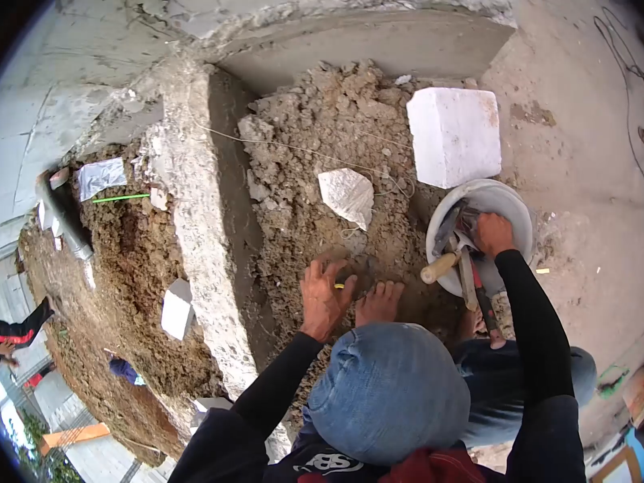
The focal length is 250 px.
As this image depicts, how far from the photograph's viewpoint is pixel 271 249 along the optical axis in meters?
0.51

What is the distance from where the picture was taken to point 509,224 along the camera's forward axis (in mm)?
426

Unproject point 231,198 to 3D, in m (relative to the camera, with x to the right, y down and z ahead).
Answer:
(-0.164, -0.079, 0.422)

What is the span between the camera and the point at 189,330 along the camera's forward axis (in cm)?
72.0

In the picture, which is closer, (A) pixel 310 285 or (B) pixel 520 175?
(A) pixel 310 285

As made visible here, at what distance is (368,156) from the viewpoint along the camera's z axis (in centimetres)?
51.3

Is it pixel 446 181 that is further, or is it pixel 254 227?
pixel 254 227

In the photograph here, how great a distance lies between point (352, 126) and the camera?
0.49m

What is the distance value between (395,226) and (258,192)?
310 mm

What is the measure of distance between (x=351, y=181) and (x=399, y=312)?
354mm

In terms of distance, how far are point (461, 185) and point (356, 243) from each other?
0.26 m

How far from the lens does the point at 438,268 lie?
0.41 m

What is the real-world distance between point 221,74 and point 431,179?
18.23 inches

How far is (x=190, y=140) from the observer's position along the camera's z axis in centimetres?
36.3

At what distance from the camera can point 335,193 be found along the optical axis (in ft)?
1.53

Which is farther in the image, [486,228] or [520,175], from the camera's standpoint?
[520,175]

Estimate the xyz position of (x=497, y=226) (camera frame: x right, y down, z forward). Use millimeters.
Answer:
(364, -38, 423)

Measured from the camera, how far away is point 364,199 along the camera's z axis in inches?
19.28

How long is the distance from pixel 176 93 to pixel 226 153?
0.548ft

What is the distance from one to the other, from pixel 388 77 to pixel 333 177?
0.976 feet

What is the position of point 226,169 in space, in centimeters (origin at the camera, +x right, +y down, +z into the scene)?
(-17.0, -12.8, 40.3)
